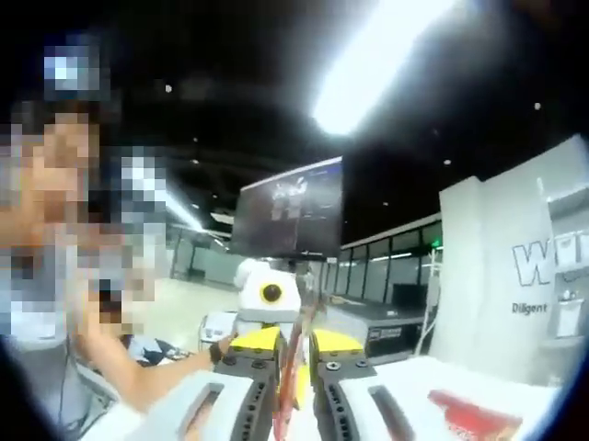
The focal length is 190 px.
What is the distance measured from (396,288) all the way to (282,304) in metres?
3.837

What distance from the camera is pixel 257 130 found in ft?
6.267

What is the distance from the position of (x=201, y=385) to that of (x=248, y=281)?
173mm

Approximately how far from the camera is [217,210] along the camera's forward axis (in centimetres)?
436.5

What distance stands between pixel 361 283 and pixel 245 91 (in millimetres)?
4778

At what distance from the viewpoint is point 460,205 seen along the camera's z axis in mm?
1760

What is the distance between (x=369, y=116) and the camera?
148.0cm

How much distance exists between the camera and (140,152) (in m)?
2.228

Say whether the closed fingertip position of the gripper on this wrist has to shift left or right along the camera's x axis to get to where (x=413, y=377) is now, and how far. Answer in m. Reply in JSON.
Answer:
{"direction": "right", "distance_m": 0.451}

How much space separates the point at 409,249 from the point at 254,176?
3.199m

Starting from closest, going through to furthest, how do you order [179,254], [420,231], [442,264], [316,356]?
1. [316,356]
2. [442,264]
3. [420,231]
4. [179,254]

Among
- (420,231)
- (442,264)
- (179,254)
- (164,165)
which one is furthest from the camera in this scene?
(179,254)

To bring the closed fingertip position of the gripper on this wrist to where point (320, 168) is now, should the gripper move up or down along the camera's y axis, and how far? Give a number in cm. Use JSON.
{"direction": "up", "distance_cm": 29.1}

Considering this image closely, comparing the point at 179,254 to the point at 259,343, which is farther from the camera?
the point at 179,254

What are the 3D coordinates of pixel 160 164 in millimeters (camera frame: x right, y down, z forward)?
(-2345, -1265, 2599)

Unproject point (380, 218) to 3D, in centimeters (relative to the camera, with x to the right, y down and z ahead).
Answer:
(161.5, -37.0, 344.9)

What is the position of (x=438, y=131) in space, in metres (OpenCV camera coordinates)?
(1.421, -1.056, 1.324)

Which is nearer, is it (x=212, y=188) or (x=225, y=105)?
(x=225, y=105)

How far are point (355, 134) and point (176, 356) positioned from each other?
2.206m

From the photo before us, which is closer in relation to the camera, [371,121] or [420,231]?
[371,121]

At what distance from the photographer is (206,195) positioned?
3610 millimetres

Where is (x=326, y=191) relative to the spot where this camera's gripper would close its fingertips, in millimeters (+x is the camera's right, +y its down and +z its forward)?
(85, -201, 470)

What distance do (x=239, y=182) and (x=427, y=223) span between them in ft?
11.116

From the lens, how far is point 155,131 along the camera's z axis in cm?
184.3

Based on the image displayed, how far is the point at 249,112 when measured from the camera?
1.663m

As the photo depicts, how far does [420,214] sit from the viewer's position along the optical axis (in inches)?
116.44

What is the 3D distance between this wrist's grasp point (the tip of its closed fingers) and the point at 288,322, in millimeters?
113
